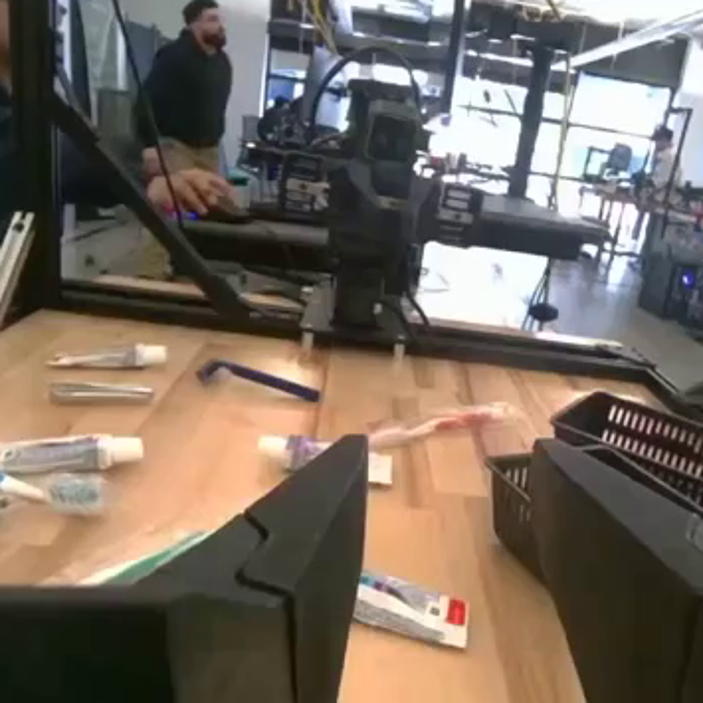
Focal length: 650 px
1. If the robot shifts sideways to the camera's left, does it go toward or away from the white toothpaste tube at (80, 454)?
toward
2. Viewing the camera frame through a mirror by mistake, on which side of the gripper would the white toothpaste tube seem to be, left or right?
right
